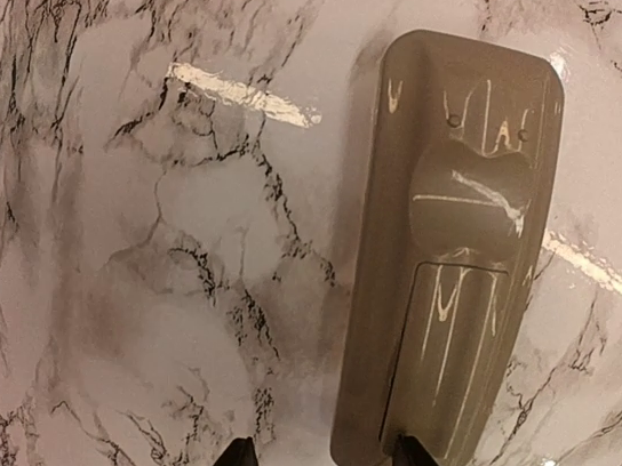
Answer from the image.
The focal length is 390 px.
Input: What distance separates the spot at (619, 96) from the camera?
(A) 92mm (B) 53mm
Output: (A) 92mm
Input: What distance separates the spot at (567, 399) from the camera?
(A) 70mm (B) 115mm
Output: (B) 115mm
Input: What distance separates the spot at (60, 406) from the camera?
(A) 262mm (B) 510mm (C) 135mm
Output: (C) 135mm
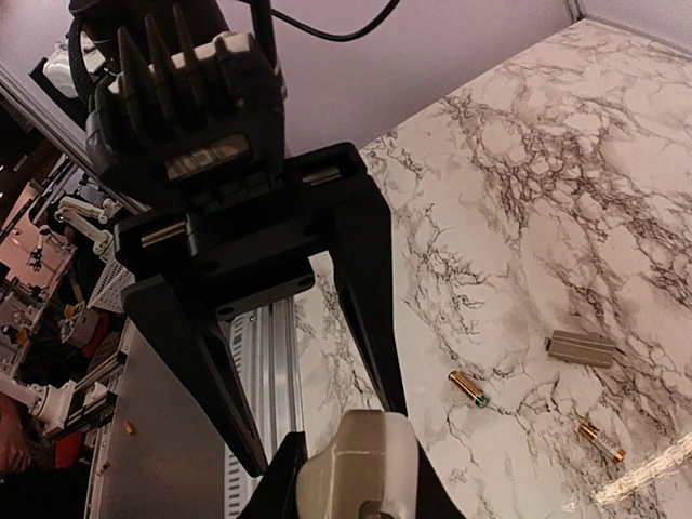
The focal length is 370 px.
Input: What distance separates the spot at (257, 343) from the camera?
(A) 1809mm (B) 496mm (C) 764mm (D) 1176mm
Output: (B) 496mm
Input: What distance separates the spot at (147, 163) from the camera?
(A) 68mm (B) 15mm (C) 31mm (D) 147mm
Output: (A) 68mm
Input: What distance separates the spot at (37, 393) from the camera?
(A) 1411mm (B) 717mm (C) 2778mm (D) 5471mm
Output: (B) 717mm
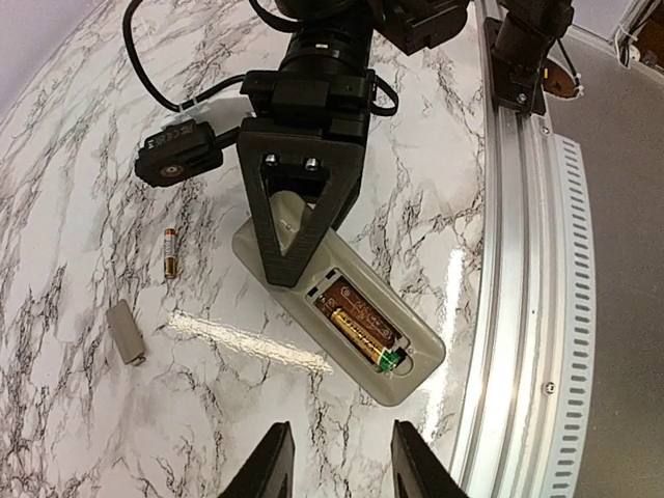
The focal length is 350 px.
Input: What distance separates the spot at (177, 285) from the camera?
(A) 271mm (B) 429mm
Output: (A) 271mm
Input: What distance separates the spot at (616, 65) from the camera?
(A) 407mm (B) 719mm
Output: (A) 407mm
Input: What distance separates the spot at (324, 285) from the camera?
(A) 349mm (B) 674mm (C) 181mm (D) 93mm
Output: (C) 181mm
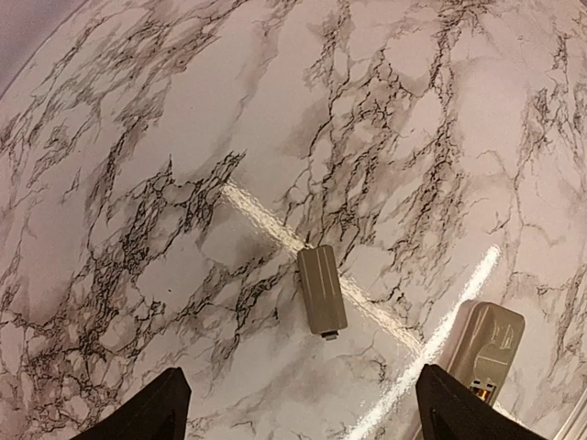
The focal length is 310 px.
Input: What distance separates the spot at (418, 62) from the camera?
(A) 114mm (B) 911mm (C) 455mm (D) 228mm
Output: (D) 228mm
Input: What distance separates the spot at (97, 298) from the camera?
(A) 201mm (B) 326mm
Output: (A) 201mm
Input: What distance separates the spot at (116, 86) from the camera?
(A) 583mm (B) 365mm (C) 143mm (D) 228mm
Output: (D) 228mm
